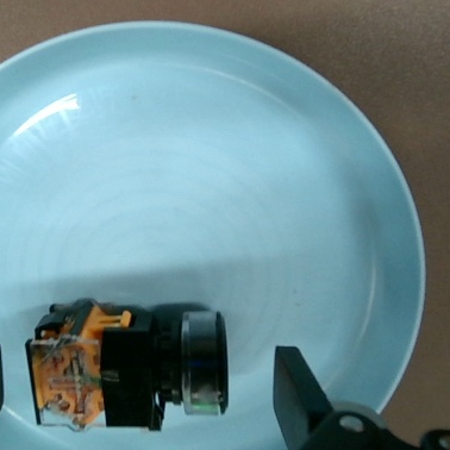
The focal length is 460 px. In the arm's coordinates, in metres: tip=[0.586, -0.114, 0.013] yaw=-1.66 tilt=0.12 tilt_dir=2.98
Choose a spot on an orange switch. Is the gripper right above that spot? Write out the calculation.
Orange switch: pixel (127, 367)
Spot straight below the gripper: (137, 371)
Offset right in the image ≈ -0.003 m
Offset up in the image ≈ 0.010 m
Image right, in the arm's axes = (cos(yaw), sin(yaw)) = (cos(-1.66), sin(-1.66)) = (-0.089, -0.996)
Image up, in the arm's axes = (-sin(yaw), cos(yaw)) = (0.996, -0.089)
Move = offset right × image right + offset up × image up = -0.003 × (-0.089, -0.996) + 0.010 × (0.996, -0.089) = (0.010, 0.002) m
Goal = tip + move = (0.586, -0.114) + (0.010, 0.002) = (0.596, -0.112) m
Distance to move = √(0.010² + 0.002²) = 0.010 m
Lined up (within 0.02 m)? 0.010 < 0.02, so yes
